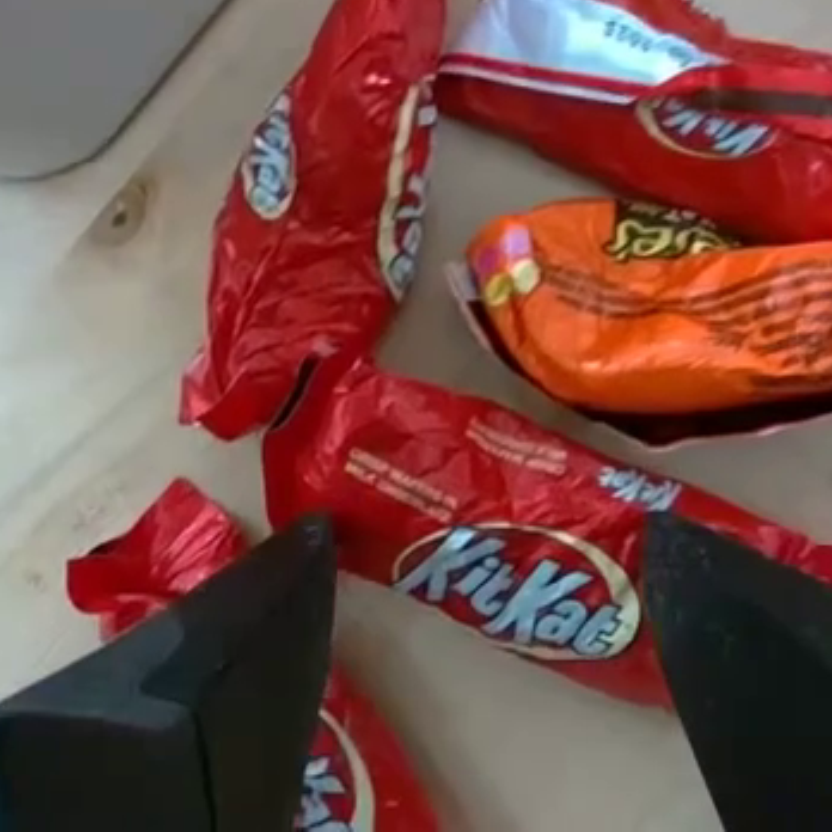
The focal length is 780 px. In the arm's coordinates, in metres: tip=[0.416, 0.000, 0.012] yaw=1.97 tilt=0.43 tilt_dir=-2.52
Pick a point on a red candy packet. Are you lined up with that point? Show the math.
Red candy packet: at (570, 534)
Spot straight below the gripper: (491, 543)
Error right in the image ≈ 0.010 m
Error up in the image ≈ 0.001 m
Image right, in the arm's axes = (cos(yaw), sin(yaw)) = (cos(1.97), sin(1.97)) = (-0.389, 0.921)
Image up, in the arm's axes = (-sin(yaw), cos(yaw)) = (-0.921, -0.389)
Move = error right * image right + error up * image up = 0.010 * (-0.389, 0.921) + 0.001 * (-0.921, -0.389) = (-0.005, 0.009) m
New position = tip + move = (0.416, 0.000) + (-0.005, 0.009) = (0.411, 0.009) m
Distance to move = sqrt((-0.005)^2 + 0.009^2) = 0.010 m
Lined up (within 0.02 m)? 0.010 < 0.02, so yes
